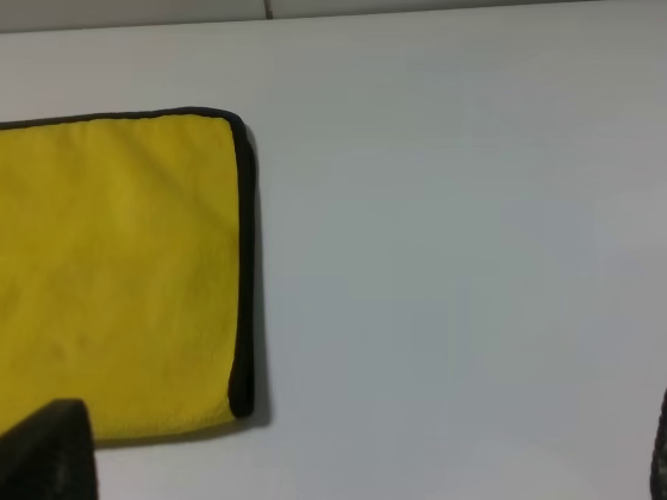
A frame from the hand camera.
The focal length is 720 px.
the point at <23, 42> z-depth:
70.7 centimetres
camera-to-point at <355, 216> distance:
52.3 centimetres
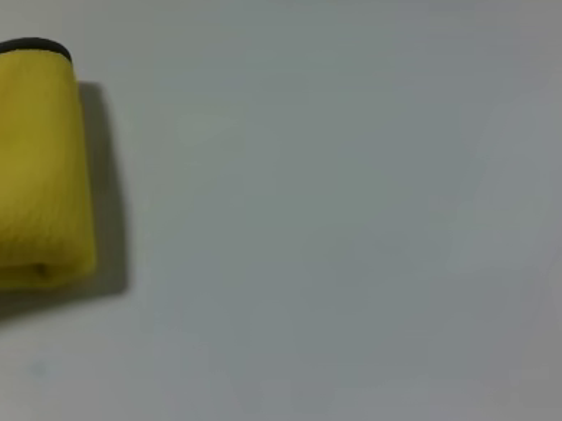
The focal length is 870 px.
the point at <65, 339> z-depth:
42.6 centimetres
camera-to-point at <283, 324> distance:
43.3 centimetres
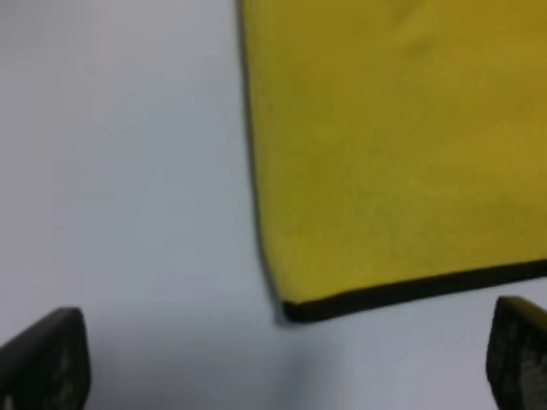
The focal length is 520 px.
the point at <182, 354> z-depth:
23.2 centimetres
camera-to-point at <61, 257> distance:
21.1 centimetres
